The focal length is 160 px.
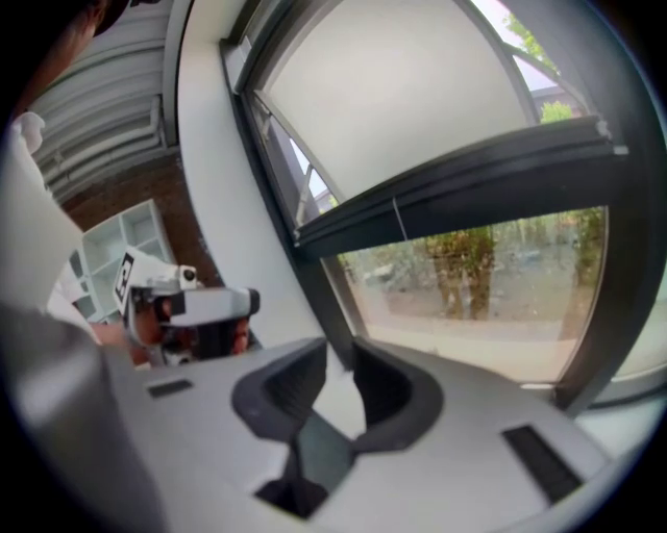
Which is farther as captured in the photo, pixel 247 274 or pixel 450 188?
pixel 247 274

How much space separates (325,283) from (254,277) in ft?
0.966

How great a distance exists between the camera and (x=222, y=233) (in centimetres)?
45.5

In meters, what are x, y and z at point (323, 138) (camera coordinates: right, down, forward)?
(-0.053, -0.529, 0.568)

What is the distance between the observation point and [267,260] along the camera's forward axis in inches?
21.80

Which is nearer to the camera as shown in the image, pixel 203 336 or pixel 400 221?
pixel 203 336

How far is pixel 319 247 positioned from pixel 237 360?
1.493 ft

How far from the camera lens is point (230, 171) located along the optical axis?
479mm

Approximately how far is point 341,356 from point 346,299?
0.292 m

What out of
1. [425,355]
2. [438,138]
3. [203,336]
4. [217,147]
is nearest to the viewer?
[425,355]

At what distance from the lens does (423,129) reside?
1.227 ft

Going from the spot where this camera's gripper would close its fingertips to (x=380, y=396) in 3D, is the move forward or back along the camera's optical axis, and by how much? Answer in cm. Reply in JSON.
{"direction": "back", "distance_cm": 3.2}

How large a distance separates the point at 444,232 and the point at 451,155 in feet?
0.432

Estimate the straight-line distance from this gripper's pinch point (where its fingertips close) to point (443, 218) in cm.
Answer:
26.8

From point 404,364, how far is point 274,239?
0.599 metres

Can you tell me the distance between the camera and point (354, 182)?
2.145ft

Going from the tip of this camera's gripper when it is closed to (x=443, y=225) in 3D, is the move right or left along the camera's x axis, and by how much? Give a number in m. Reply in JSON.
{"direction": "right", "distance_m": 0.198}

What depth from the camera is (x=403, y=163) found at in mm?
489

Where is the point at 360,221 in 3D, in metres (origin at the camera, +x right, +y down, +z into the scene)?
(0.055, -0.095, 0.352)

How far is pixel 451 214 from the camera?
0.738 ft

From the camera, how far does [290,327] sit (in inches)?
22.86

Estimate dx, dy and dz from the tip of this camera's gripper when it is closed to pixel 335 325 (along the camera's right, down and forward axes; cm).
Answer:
(0.3, 24.0, 59.2)

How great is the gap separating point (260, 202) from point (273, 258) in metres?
0.228

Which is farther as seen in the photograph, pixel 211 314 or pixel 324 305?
pixel 324 305

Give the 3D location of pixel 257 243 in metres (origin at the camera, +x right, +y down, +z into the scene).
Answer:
(-0.285, -0.071, 0.536)

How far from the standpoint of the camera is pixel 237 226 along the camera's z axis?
0.490 m

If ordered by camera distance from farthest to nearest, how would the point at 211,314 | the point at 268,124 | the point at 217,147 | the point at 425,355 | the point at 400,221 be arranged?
the point at 268,124 > the point at 217,147 > the point at 400,221 > the point at 211,314 > the point at 425,355
